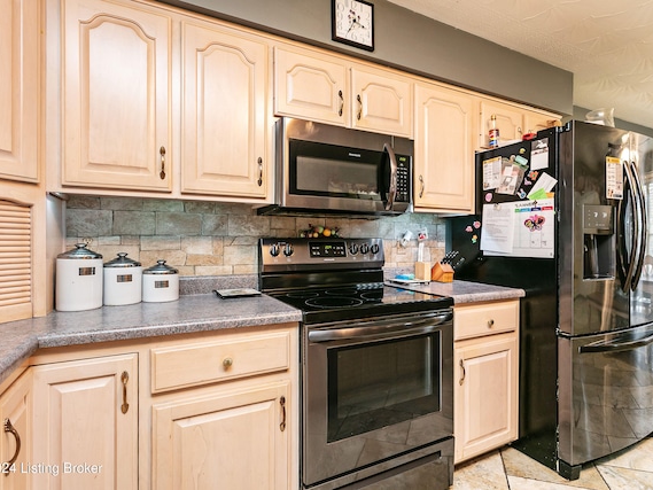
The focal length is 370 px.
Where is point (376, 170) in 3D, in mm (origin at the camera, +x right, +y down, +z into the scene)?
(273, -399, 1948)

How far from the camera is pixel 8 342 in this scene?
1049 mm

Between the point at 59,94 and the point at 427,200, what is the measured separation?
5.82 ft

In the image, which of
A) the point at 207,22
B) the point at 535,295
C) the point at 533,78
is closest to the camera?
the point at 207,22

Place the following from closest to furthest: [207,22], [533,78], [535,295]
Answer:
1. [207,22]
2. [535,295]
3. [533,78]

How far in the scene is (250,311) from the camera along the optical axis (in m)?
1.44

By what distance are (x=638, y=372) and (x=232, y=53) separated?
2.68 m

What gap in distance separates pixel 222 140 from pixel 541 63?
230cm

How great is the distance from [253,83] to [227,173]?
440 millimetres

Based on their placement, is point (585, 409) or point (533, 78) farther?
point (533, 78)

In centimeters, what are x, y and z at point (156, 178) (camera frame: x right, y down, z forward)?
(-70, -28, 155)

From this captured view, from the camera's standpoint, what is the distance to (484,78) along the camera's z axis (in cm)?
228

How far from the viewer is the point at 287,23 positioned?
1.73 m

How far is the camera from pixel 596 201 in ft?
5.88

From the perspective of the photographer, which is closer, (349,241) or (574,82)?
(349,241)

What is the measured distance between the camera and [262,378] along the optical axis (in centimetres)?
140

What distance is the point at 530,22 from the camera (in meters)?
2.07

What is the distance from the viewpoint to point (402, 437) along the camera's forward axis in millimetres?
1632

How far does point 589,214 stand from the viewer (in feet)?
5.81

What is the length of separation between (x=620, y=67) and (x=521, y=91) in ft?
2.94

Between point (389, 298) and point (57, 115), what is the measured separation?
1.53m

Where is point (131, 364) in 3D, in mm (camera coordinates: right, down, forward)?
(-634, 390, 1223)

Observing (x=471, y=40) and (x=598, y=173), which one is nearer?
(x=598, y=173)
